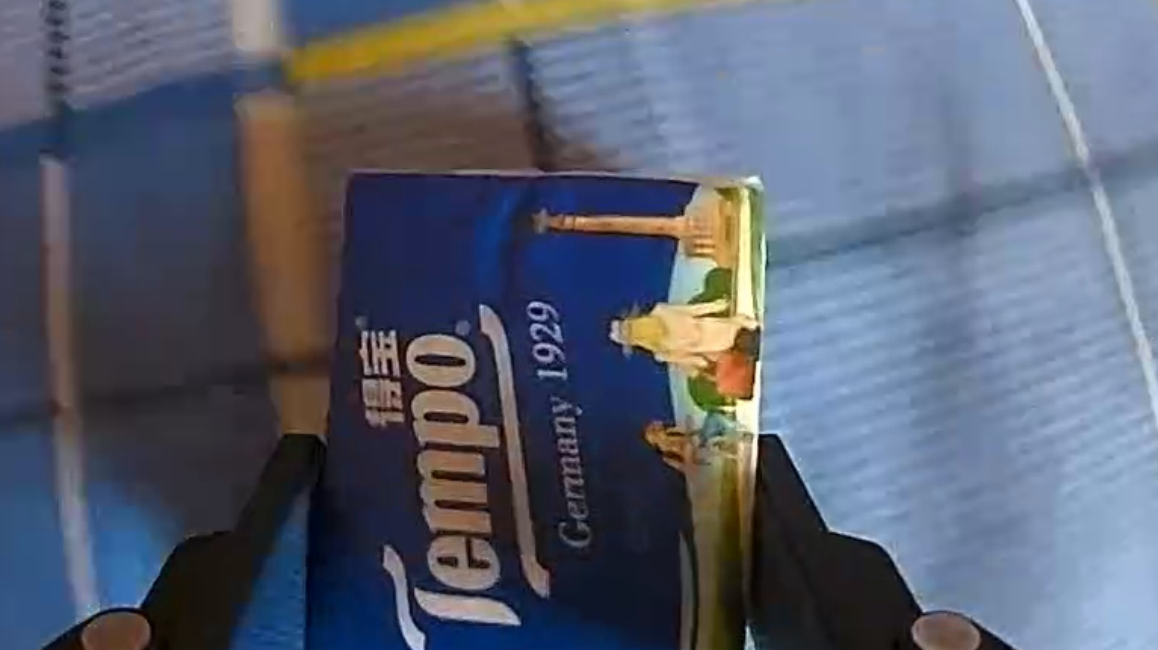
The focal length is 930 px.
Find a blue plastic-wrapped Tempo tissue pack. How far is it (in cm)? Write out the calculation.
Location: (548, 469)
Edge pixels: (323, 452), (751, 483)
Span in the image = √((751 − 323)² + (483 − 452)²) = 429 px
Actual span ≈ 4.7 cm
Depth = focal length × actual span ÷ span in the image = 930 × 4.7 ÷ 429 = 10.2 cm
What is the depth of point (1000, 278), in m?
0.144
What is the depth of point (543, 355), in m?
0.101
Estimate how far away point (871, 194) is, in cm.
14.8
